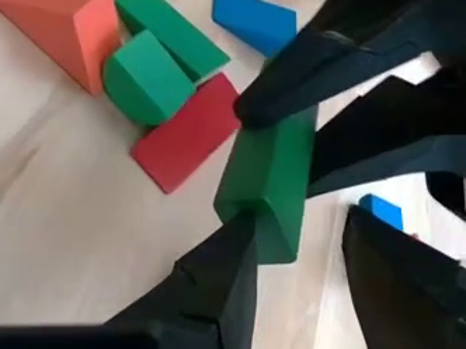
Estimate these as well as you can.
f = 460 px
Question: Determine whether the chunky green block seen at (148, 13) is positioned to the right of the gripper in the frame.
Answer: no

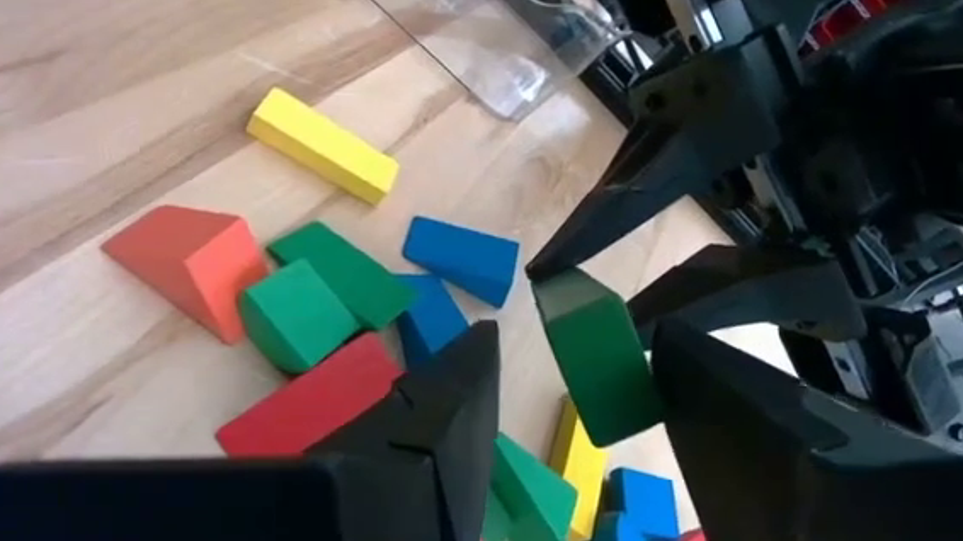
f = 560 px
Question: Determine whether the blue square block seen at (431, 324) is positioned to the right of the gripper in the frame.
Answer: no

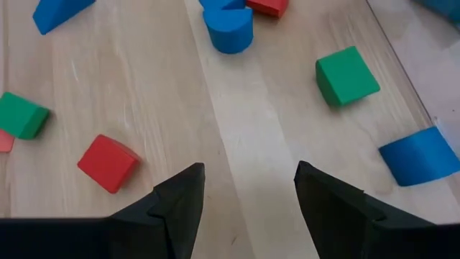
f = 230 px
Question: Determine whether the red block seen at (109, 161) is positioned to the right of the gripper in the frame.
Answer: no

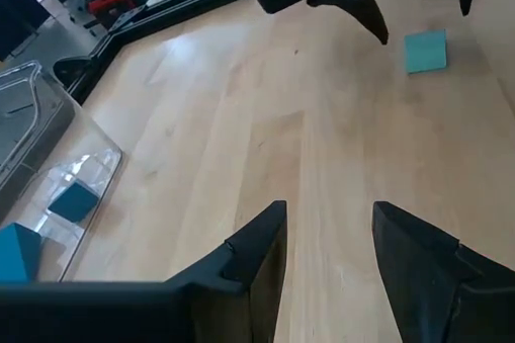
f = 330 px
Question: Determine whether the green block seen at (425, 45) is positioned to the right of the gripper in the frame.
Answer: yes

